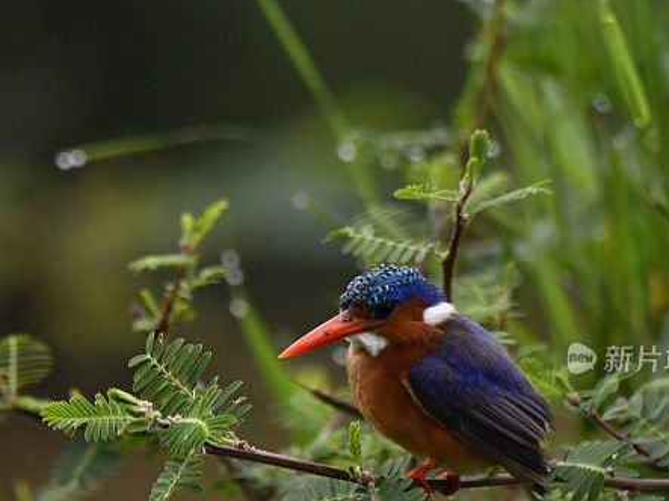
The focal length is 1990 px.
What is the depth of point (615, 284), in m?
0.896
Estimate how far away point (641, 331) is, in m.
0.898
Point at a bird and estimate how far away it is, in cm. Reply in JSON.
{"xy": [434, 379], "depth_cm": 69.1}
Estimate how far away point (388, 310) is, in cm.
69.9
